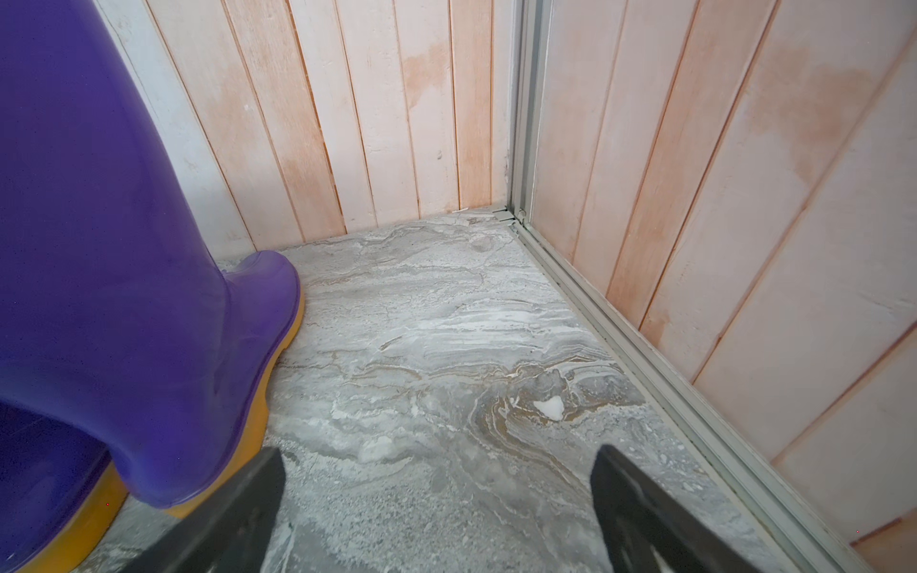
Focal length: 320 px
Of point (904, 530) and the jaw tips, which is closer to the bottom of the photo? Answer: Point (904, 530).
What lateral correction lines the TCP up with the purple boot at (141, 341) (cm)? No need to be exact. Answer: 15 cm left.
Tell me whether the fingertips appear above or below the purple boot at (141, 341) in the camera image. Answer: Below.
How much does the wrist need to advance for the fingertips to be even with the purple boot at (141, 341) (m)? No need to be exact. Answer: 0.07 m.
